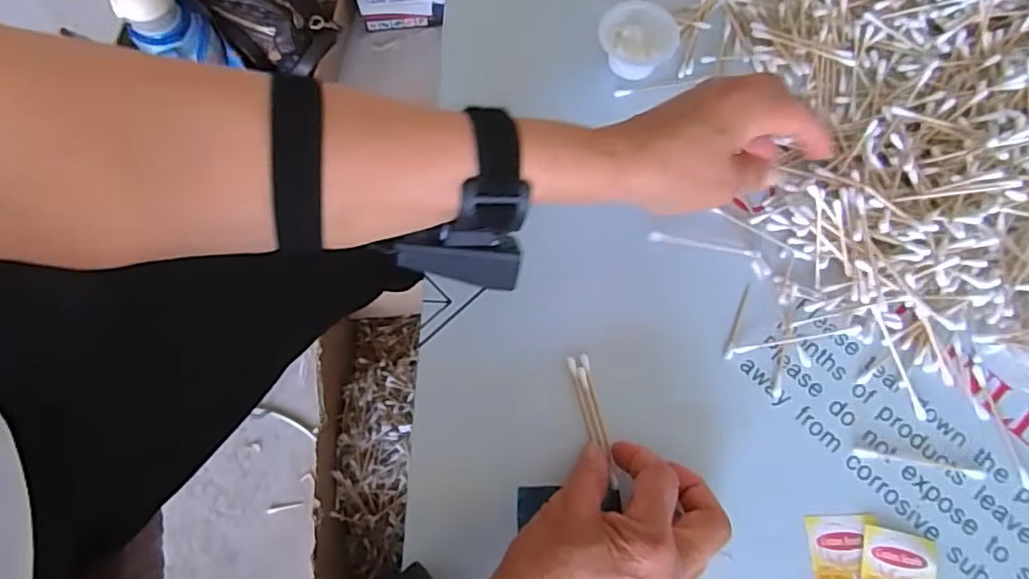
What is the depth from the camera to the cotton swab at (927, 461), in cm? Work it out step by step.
Edges: (853, 448), (984, 471)
True size across the line of sight ≈ 7.8 cm
Size in the image = sqrt((984 - 853)^2 + (471 - 448)^2) = 133 px
Focal length ≈ 610 px
Distance = focal length * true size / size in the image = 610 * 7.8 / 133 = 35.8 cm
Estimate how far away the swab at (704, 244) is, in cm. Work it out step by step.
Edges: (648, 236), (761, 254)
True size across the line of sight ≈ 7.4 cm
Size in the image = sqrt((761 - 648)^2 + (254 - 236)^2) = 114 px
Distance = focal length * true size / size in the image = 610 * 7.4 / 114 = 39.6 cm
